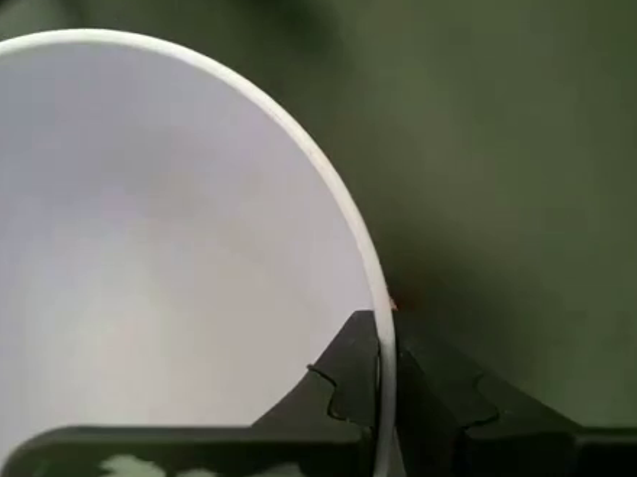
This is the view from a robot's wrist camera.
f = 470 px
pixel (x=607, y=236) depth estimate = 11.6 in.
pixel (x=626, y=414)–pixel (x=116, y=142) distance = 12.8 in.
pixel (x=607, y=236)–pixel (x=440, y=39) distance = 7.0 in.
